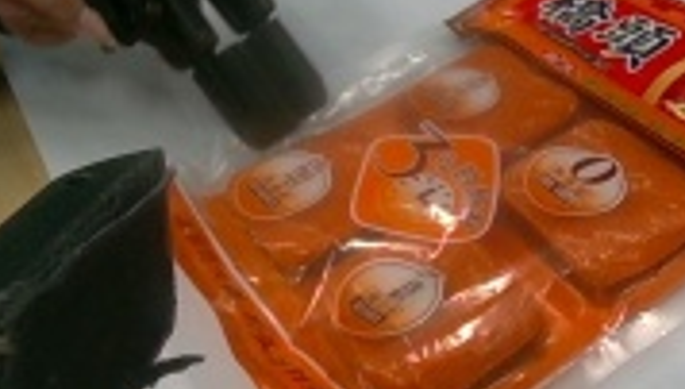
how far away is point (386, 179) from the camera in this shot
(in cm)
29.9 cm.

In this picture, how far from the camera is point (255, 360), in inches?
10.2 in.

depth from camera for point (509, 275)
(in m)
0.267 m.

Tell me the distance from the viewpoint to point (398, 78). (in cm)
37.9 cm.

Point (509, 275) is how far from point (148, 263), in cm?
19.6 cm.

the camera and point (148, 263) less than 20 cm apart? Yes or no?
Yes.

